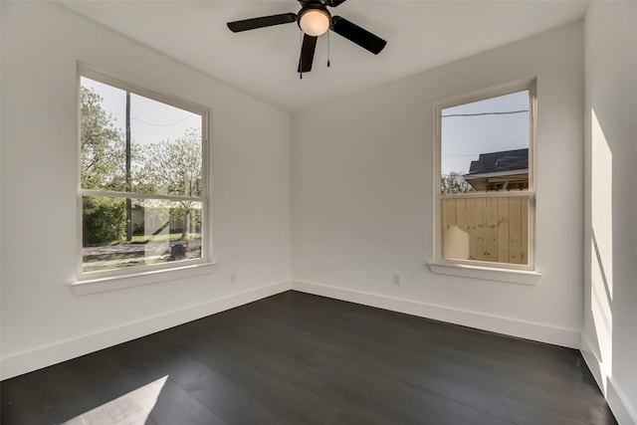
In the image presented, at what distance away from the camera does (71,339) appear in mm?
2094

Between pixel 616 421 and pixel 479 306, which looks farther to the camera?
pixel 479 306

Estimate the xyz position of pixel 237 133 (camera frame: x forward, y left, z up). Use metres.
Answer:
(3.38, 0.98, 0.95)

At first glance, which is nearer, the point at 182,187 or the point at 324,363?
the point at 324,363

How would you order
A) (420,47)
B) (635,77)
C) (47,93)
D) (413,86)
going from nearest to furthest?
(635,77)
(47,93)
(420,47)
(413,86)

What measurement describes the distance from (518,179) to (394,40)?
167 centimetres

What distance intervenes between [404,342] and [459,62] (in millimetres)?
2709

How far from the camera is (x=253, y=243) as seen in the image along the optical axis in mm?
3562

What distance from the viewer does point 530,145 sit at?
2.48 metres

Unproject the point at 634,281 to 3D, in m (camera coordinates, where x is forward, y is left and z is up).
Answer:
(1.36, -1.54, -0.33)

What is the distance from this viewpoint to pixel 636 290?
1337mm

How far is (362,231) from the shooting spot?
3.42m

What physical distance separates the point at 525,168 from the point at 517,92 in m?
0.71

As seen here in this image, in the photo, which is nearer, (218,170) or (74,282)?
(74,282)

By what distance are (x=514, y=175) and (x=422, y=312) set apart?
1.60m

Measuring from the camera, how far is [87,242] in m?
2.25

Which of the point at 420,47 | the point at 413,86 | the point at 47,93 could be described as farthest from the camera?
the point at 413,86

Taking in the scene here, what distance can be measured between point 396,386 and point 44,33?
342 cm

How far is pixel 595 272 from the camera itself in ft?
6.33

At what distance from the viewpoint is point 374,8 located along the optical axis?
207 centimetres

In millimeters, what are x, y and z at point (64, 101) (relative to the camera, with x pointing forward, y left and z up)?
(2096, 1904, 835)

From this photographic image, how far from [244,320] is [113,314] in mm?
1112

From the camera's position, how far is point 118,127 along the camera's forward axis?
8.00 ft
